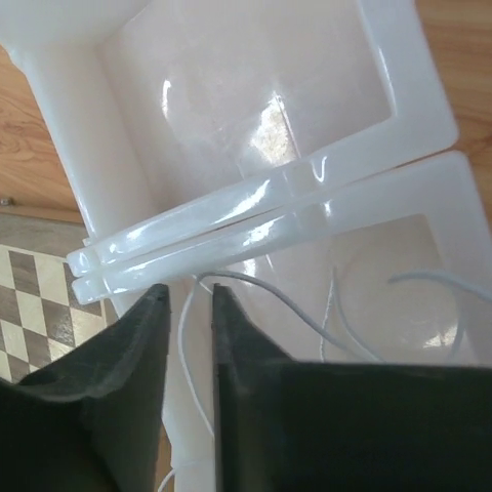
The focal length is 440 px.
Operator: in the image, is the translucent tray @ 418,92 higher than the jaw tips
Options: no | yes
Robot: yes
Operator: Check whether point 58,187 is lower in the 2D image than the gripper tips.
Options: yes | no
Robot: no
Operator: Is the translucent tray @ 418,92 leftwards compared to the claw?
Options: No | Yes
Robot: No
